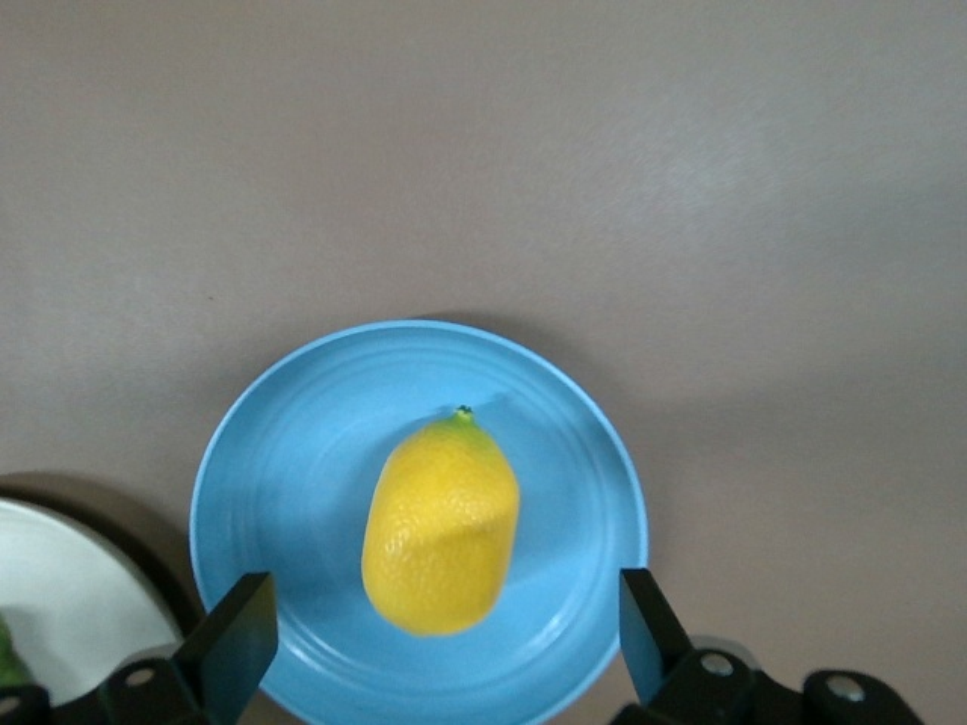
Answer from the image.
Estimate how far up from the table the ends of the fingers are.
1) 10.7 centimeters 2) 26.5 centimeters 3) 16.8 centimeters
1
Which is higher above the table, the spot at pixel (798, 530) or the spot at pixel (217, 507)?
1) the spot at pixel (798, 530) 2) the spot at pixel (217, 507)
2
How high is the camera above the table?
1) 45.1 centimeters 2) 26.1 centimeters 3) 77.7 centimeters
2
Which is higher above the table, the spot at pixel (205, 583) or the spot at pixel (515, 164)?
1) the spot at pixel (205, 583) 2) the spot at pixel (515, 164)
1
